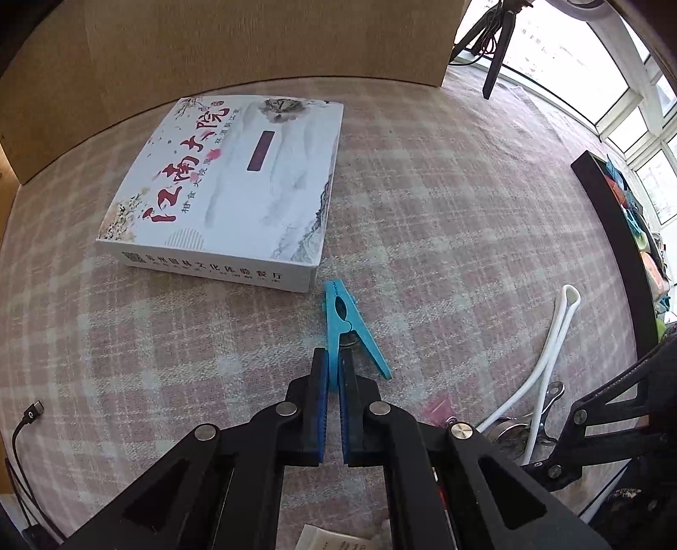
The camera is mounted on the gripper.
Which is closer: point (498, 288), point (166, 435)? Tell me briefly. Point (166, 435) is the nearer one.
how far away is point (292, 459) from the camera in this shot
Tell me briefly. Its depth is about 6.4 centimetres.
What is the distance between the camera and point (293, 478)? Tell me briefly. It's 10.0 centimetres away.
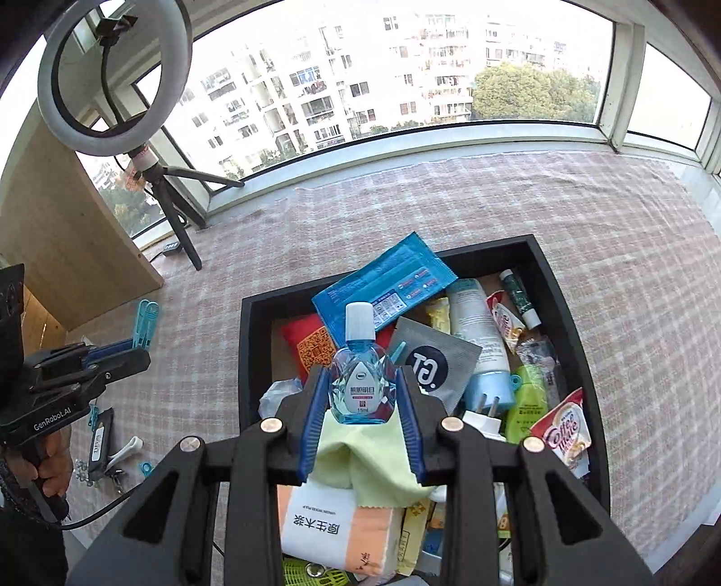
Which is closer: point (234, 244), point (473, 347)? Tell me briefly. Point (473, 347) is the nearer one.
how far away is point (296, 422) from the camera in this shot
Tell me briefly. Its depth is about 8.0 centimetres.
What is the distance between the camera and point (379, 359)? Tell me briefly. It's 12.4 centimetres away.
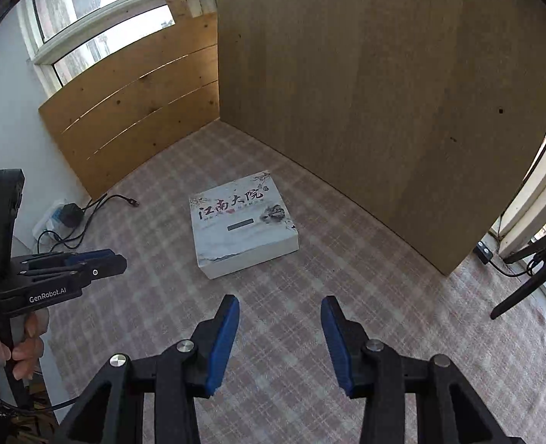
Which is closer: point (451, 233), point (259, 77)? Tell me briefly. Point (451, 233) is the nearer one.
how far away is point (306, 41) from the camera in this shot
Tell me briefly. Its depth is about 23.0 centimetres.
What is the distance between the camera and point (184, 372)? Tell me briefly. It's 6.3 centimetres away.
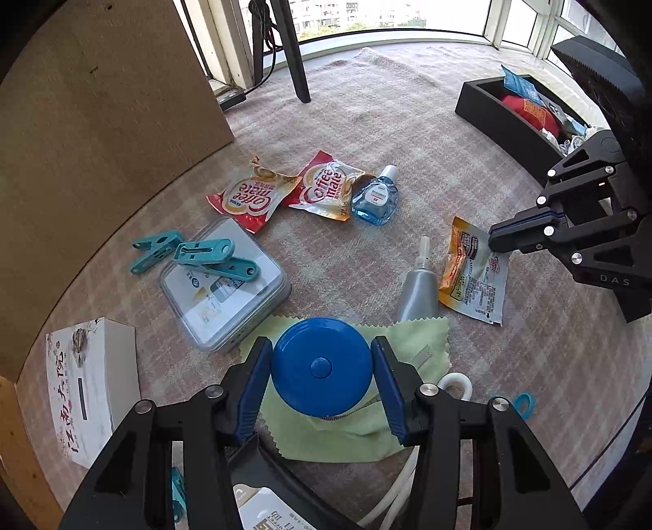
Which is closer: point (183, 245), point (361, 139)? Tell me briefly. Point (183, 245) is the nearer one.
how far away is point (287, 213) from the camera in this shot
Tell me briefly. Its depth is about 18.3 centimetres.
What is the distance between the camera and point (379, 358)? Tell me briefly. It's 10.3 centimetres away.
